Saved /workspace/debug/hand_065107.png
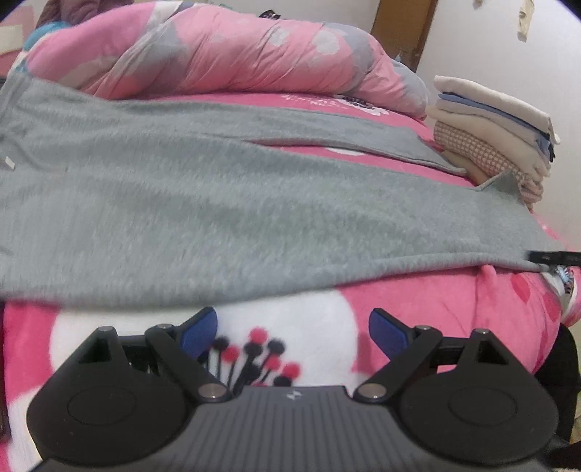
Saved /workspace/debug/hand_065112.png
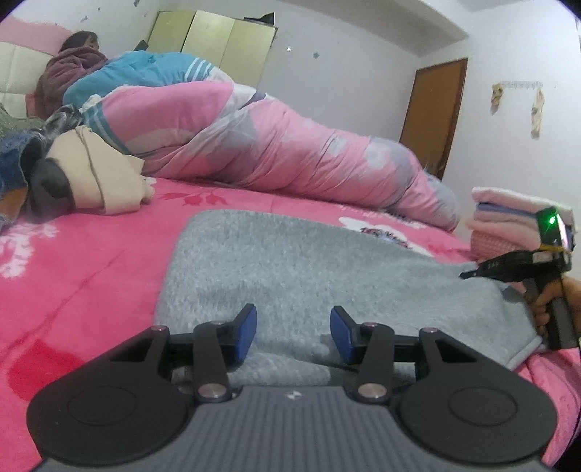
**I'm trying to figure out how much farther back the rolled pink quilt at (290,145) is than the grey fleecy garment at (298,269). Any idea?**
approx. 404 mm

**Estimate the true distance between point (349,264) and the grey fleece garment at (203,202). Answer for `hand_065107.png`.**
approx. 124 mm

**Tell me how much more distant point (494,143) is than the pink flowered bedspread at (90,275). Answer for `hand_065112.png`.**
approx. 1254 mm

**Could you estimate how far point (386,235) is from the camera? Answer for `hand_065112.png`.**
approx. 603 mm

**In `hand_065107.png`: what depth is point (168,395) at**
approx. 56 mm

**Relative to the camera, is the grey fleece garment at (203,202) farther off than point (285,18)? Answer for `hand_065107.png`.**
no

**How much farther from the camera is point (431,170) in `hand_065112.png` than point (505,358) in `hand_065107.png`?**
1990 mm

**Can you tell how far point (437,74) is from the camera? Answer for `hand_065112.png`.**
approx. 1978 mm

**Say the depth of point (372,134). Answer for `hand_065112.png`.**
approx. 2583 mm

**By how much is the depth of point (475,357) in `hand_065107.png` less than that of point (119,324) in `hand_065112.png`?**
61 mm

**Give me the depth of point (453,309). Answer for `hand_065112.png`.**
approx. 194 mm

